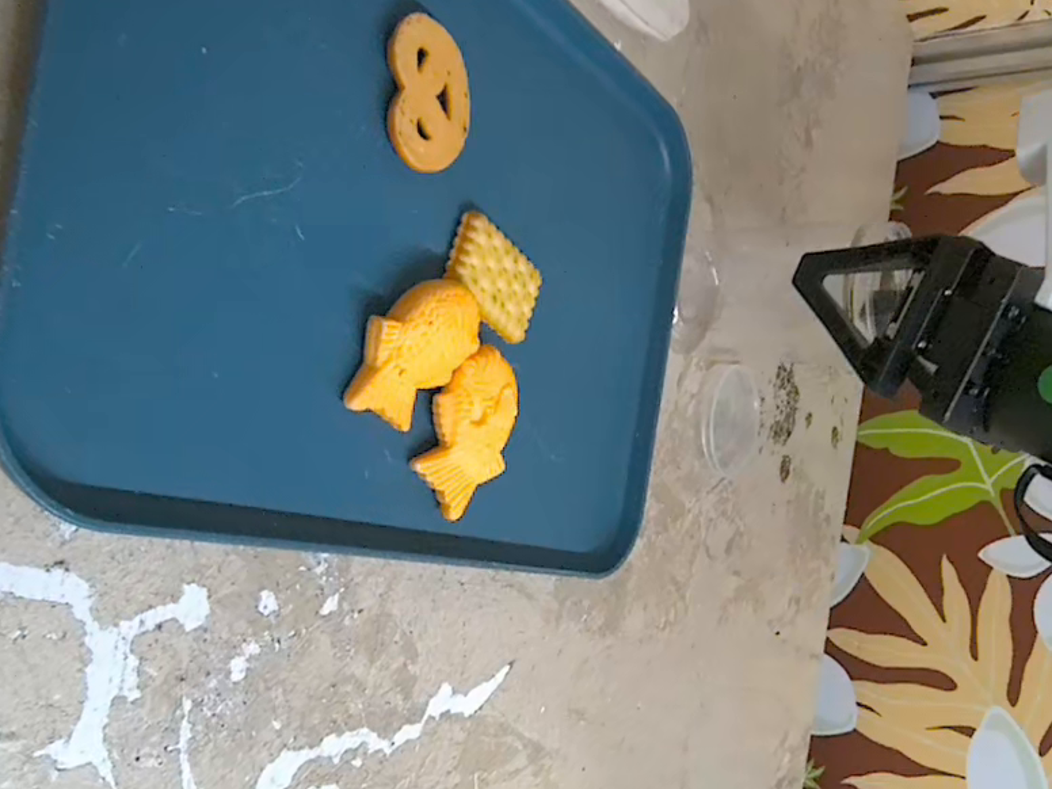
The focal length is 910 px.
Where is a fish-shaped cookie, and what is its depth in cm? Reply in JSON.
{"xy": [422, 339], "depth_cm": 32.5}
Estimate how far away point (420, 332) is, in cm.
32.2
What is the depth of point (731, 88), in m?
0.52
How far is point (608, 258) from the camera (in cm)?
43.7
